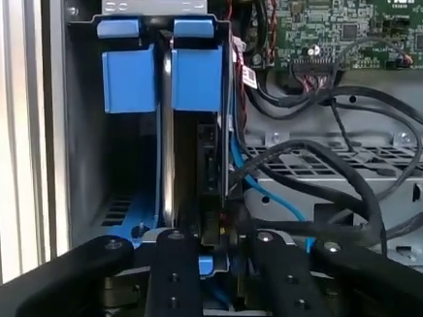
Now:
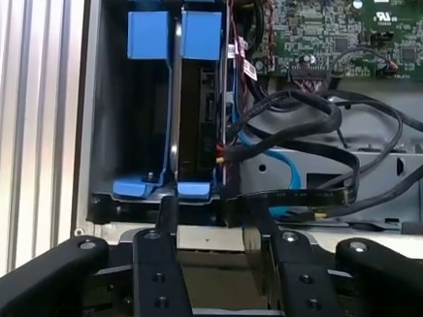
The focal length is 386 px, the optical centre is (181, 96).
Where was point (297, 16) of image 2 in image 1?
[300, 0]
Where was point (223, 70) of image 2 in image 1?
[225, 119]
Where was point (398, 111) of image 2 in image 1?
[407, 105]
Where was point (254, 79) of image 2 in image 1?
[254, 86]
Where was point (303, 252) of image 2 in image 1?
on the gripper
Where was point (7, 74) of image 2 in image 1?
out of view
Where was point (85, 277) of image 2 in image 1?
on the gripper
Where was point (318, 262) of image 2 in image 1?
on the gripper
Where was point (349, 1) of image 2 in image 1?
out of view
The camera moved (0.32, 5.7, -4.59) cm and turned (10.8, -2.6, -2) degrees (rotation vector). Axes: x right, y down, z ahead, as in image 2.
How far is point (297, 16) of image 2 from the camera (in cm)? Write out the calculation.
Same point in image 1: (300, 0)
Lens distortion: small
Corrected for the turn = (300, 0) rotated by (-10.8, 2.6, 2) degrees = (318, 78)
Parallax in y = 78 - 16 = 62 px
Pixels from centre = 78 - 96 = -18 px
Depth = (focal length * move down - pixels from centre * move ahead) / parallax = (386 * 5.7 - (-18) * (-4.59)) / 62 = (2200.2 - 82.62) / 62 = 2117.58 / 62 = 34.2 cm
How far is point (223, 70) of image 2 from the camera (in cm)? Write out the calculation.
Same point in image 1: (225, 119)
Lens distortion: small
Corrected for the turn = (225, 119) rotated by (-10.8, 2.6, 2) degrees = (242, 196)
Parallax in y = 196 - 70 = 126 px
Pixels from centre = 196 - 96 = 100 px
Depth = (focal length * move down - pixels from centre * move ahead) / parallax = (386 * 5.7 - 100 * (-4.59)) / 126 = (2200.2 - (-459)) / 126 = 2659.2 / 126 = 21.1 cm
